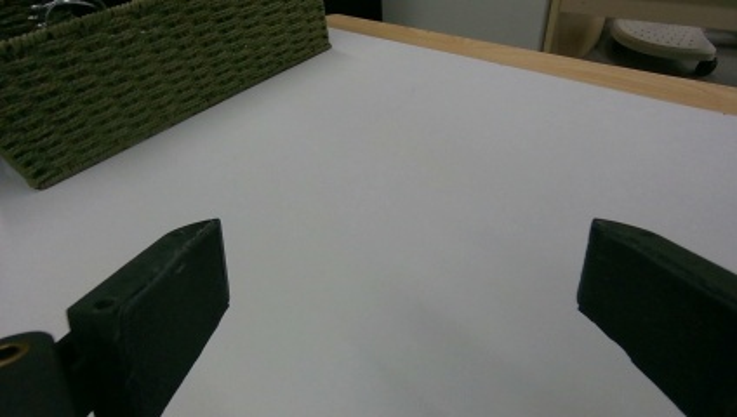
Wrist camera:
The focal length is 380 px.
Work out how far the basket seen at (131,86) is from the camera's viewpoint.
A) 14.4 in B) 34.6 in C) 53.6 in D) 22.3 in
A
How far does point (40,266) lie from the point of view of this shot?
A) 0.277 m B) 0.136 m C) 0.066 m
A
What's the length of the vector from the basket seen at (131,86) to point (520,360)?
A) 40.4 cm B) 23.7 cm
A
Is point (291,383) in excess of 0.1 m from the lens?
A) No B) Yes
B
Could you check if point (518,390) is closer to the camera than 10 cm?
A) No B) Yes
A
